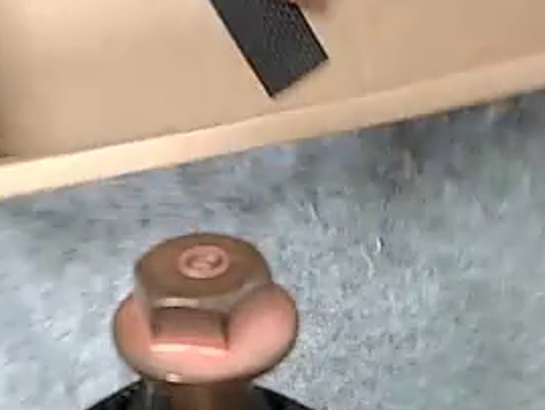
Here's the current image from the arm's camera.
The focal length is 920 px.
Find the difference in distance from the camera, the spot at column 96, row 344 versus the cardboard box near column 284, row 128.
79mm
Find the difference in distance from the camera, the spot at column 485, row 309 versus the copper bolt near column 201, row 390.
127mm
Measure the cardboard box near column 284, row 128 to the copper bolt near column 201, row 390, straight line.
54mm
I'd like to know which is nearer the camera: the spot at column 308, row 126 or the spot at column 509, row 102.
The spot at column 308, row 126
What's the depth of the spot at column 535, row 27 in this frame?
231mm
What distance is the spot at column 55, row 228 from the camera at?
229mm
